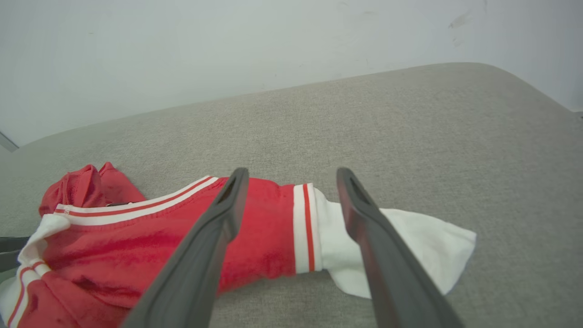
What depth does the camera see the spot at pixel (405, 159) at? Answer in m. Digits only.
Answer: 0.232
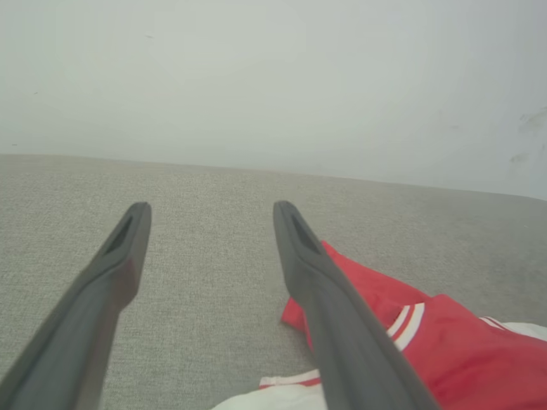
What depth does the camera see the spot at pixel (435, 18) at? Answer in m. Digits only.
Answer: 0.585
